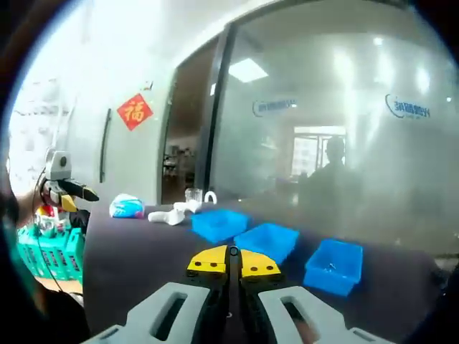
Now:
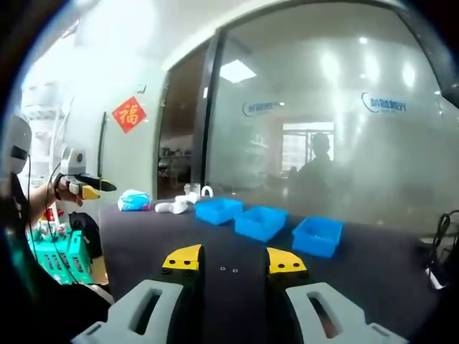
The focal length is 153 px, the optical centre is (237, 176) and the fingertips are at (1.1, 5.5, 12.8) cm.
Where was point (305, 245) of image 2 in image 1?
[318, 281]
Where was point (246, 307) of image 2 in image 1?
out of view
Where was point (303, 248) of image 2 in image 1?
[315, 284]
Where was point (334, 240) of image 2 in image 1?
[356, 278]
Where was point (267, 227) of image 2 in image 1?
[274, 250]
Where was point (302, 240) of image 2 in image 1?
[316, 275]
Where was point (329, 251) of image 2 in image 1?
[346, 289]
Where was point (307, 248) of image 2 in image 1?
[320, 284]
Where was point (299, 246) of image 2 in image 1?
[311, 282]
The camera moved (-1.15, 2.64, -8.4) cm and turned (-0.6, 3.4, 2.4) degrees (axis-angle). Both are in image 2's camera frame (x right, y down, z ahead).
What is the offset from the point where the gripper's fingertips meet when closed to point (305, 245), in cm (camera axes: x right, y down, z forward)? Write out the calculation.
Match in image 1: (318, 281)
Lens distortion: too large to triangulate
Depth by eye ≈ 31.3 cm
Right of the camera ≈ 16.1 cm
Down from the camera ≈ 16.4 cm
From the fingertips = (right, down, depth) − fingertips = (16.1, 16.4, 31.3) − (1.1, 5.5, 12.8) = (15.0, 10.9, 18.5) cm
If I closed now, would that point be between the fingertips? no
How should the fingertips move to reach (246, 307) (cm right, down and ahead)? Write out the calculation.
Match in image 1: out of view, so can't triangulate
Depth by eye ≈ 16.0 cm
Right of the camera ≈ 1.2 cm
Down from the camera ≈ 18.9 cm
From the fingertips = (right, down, depth) − fingertips = (1.2, 18.9, 16.0) − (1.1, 5.5, 12.8) = (0.1, 13.4, 3.2) cm
If I closed now, would that point be between the fingertips? no
